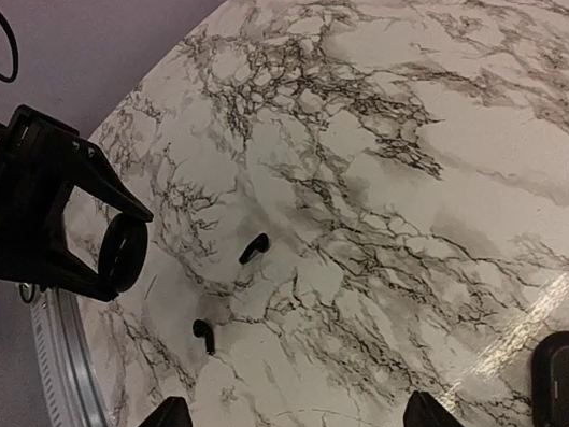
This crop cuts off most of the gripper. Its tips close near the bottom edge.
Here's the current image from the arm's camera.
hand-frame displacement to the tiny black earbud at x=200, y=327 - left by 8 centimetres, down by 12 centimetres and forward by 17 centimetres
